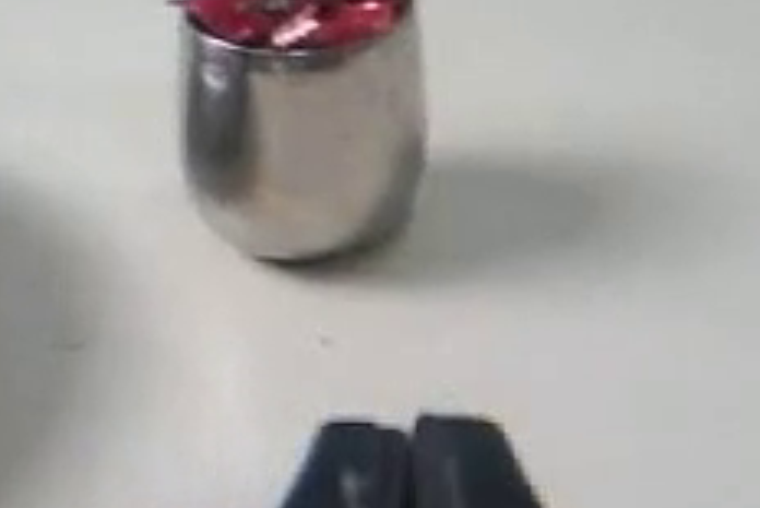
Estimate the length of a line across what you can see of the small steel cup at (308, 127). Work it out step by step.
Physical span: about 7.0 cm
Opposite edges: (180, 144), (423, 112)
Span in pixels = sqrt((423 - 180)^2 + (144 - 112)^2) = 245 px
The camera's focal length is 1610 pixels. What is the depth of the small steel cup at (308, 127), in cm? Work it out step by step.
Distance = focal length * physical span / span in pixels = 1610 * 7.0 / 245 = 46.0 cm
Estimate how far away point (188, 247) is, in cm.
48.4
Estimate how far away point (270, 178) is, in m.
0.45
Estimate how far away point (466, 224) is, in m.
0.49
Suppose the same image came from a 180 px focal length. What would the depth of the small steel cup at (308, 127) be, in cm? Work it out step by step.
Distance = focal length * physical span / span in pixels = 180 * 7.0 / 245 = 5.1 cm
